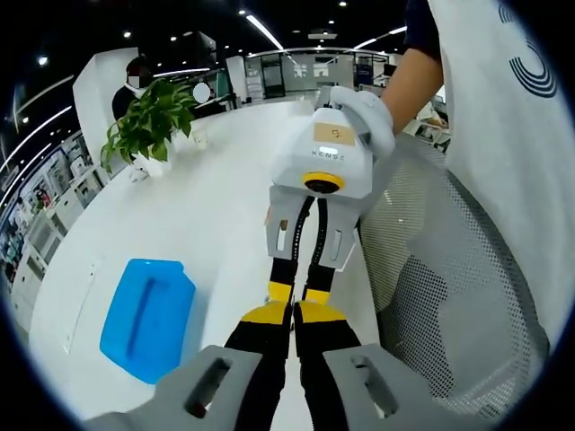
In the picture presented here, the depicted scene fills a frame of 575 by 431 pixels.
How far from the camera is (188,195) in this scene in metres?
0.436

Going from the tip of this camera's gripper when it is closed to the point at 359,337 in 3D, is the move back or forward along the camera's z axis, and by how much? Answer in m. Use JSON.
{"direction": "forward", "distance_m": 0.057}

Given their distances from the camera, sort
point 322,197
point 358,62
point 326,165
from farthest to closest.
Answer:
point 358,62 > point 322,197 > point 326,165

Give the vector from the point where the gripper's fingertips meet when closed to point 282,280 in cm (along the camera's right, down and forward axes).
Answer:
(-1.1, -0.3, 4.3)

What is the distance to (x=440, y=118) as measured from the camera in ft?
4.602

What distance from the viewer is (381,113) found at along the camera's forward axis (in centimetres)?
10.5

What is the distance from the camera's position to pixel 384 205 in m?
0.282

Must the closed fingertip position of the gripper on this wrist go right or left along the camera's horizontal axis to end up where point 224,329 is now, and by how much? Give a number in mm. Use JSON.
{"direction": "left", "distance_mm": 86}

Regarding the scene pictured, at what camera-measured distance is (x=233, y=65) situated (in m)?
4.498

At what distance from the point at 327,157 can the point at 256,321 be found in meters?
0.095

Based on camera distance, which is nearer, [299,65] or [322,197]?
[322,197]

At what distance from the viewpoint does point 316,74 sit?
15.327 ft

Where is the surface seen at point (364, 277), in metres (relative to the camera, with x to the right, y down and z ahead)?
(0.098, 0.082, 0.231)

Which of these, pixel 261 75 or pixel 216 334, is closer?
pixel 216 334

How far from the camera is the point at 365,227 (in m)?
0.313

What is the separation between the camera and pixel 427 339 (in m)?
0.132

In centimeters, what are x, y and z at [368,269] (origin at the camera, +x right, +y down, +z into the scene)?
(12.1, 8.3, 27.0)

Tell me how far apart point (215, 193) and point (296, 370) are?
39.6cm

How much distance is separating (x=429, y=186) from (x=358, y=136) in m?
0.172

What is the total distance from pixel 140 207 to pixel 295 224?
1.695 ft

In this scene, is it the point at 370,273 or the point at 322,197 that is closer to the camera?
the point at 322,197

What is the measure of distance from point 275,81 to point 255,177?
6.152 m

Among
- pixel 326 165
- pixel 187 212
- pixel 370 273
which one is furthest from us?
pixel 187 212

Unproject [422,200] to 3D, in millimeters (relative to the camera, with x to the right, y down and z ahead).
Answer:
(179, -22, 212)

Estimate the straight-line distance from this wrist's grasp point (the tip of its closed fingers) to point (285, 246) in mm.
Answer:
58

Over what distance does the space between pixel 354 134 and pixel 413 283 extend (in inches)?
8.04

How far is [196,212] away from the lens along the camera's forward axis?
1.237 feet
